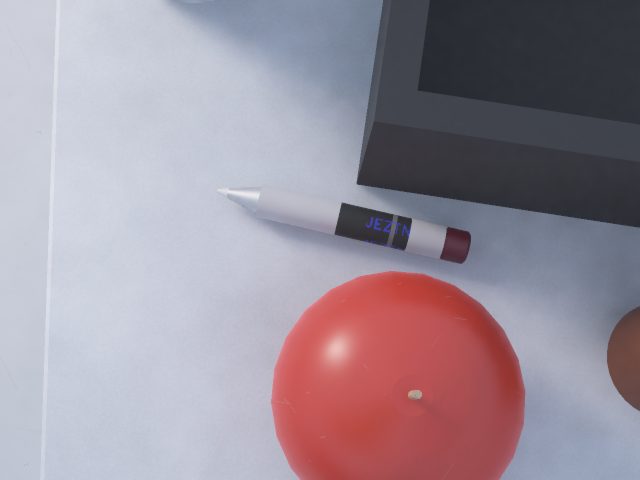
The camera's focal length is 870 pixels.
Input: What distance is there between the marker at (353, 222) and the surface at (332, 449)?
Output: about 3.8 inches
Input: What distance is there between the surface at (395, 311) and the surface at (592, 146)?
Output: about 3.1 inches
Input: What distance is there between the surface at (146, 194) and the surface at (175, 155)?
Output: about 0.7 inches
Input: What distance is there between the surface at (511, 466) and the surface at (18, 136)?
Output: about 31.8 inches
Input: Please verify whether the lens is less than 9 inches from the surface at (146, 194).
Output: no
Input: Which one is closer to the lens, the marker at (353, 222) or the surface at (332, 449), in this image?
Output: the surface at (332, 449)
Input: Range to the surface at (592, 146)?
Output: about 10.4 inches
